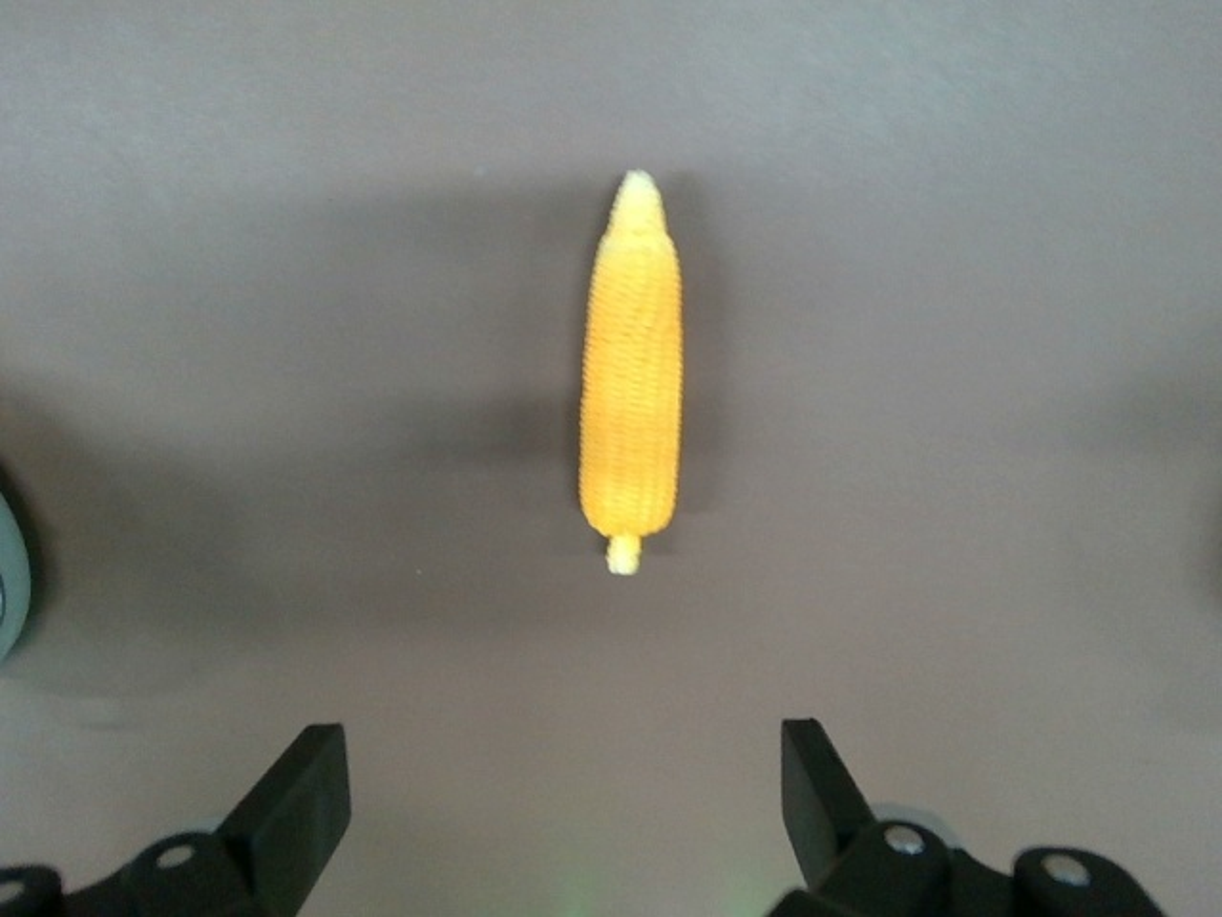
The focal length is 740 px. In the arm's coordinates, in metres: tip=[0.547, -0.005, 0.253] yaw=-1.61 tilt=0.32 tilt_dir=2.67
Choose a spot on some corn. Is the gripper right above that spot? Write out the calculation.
Corn: pixel (631, 365)
Going straight down, the gripper lands at: (648, 414)
Gap right in the image ≈ -0.009 m
Gap up in the image ≈ 0.024 m
Image right, in the arm's axes = (cos(yaw), sin(yaw)) = (cos(-1.61), sin(-1.61)) = (-0.039, -0.999)
Image up, in the arm's axes = (-sin(yaw), cos(yaw)) = (0.999, -0.039)
Move = gap right × image right + gap up × image up = -0.009 × (-0.039, -0.999) + 0.024 × (0.999, -0.039) = (0.024, 0.008) m
Target = tip + move = (0.547, -0.005) + (0.024, 0.008) = (0.571, 0.003) m
Length of the move = √(0.024² + 0.008²) = 0.025 m
Lined up (within 0.02 m)? 0.025 ≥ 0.02, so no
